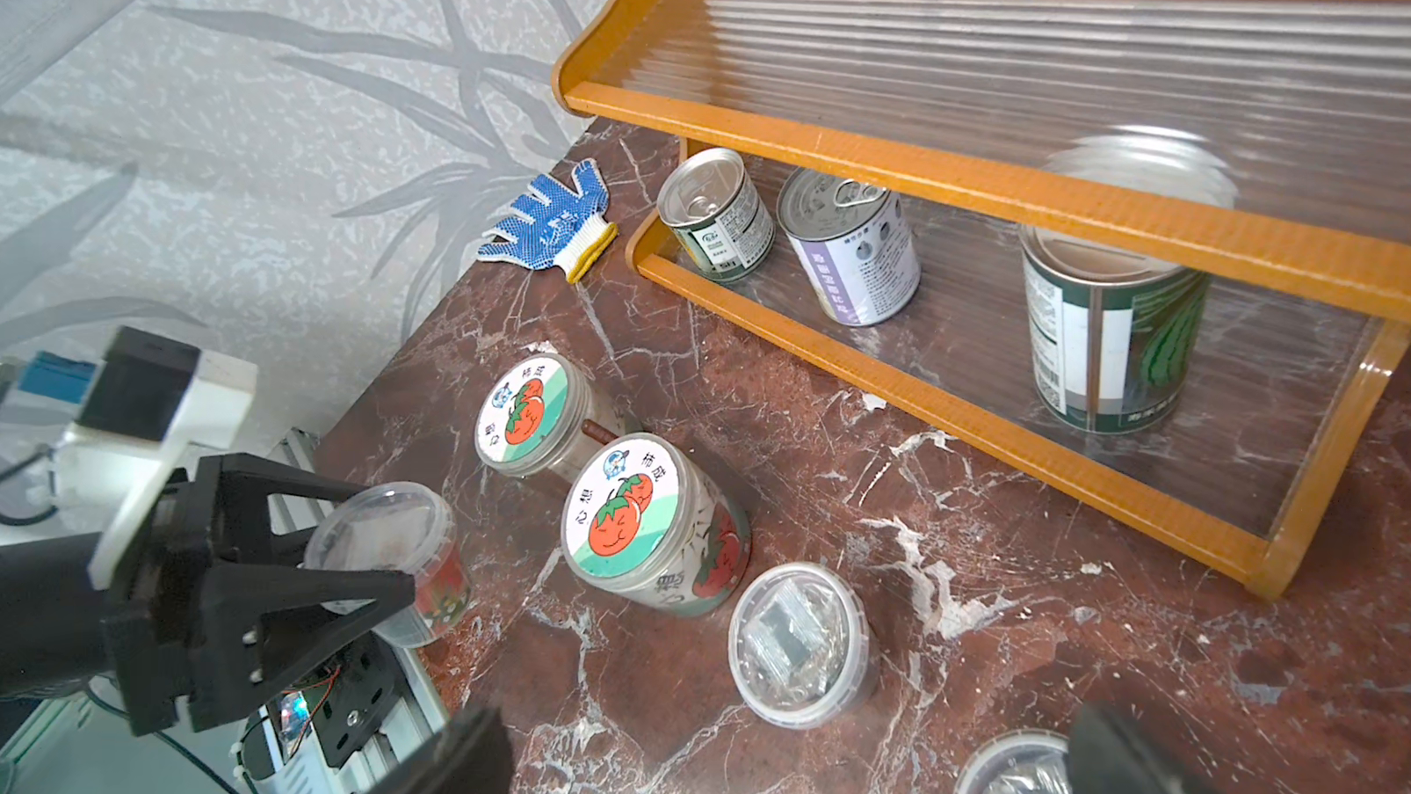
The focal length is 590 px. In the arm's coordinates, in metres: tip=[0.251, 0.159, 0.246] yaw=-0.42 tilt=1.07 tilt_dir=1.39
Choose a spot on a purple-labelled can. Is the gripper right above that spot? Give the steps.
Purple-labelled can: at (842, 221)
Going straight down, the gripper lands at: (963, 769)
Gap right in the picture ~ -0.028 m
Gap up in the picture ~ 0.260 m
Picture right, in the arm's axes = (cos(yaw), sin(yaw)) = (cos(-0.42), sin(-0.42)) = (0.913, -0.408)
Picture up, in the arm's axes = (-sin(yaw), cos(yaw)) = (0.408, 0.913)
Move = gap right * picture right + gap up * picture up = -0.028 * (0.913, -0.408) + 0.260 * (0.408, 0.913) = (0.081, 0.249) m
New position = tip + move = (0.251, 0.159) + (0.081, 0.249) = (0.332, 0.408) m
Length of the move = sqrt(0.081**2 + 0.249**2) = 0.262 m
Lined up (within 0.02 m)? 0.262 >= 0.02, so no
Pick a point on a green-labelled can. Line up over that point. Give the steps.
Green-labelled can: at (1112, 305)
Going straight down, the gripper lands at: (963, 769)
Gap right in the picture ~ 0.087 m
Gap up in the picture ~ 0.144 m
Picture right, in the arm's axes = (cos(yaw), sin(yaw)) = (cos(-0.42), sin(-0.42)) = (0.913, -0.408)
Picture up, in the arm's axes = (-sin(yaw), cos(yaw)) = (0.408, 0.913)
Move = gap right * picture right + gap up * picture up = 0.087 * (0.913, -0.408) + 0.144 * (0.408, 0.913) = (0.138, 0.096) m
New position = tip + move = (0.251, 0.159) + (0.138, 0.096) = (0.389, 0.255) m
Length of the move = sqrt(0.138**2 + 0.096**2) = 0.168 m
Lined up before moving (within 0.02 m)? 0.168 >= 0.02, so no
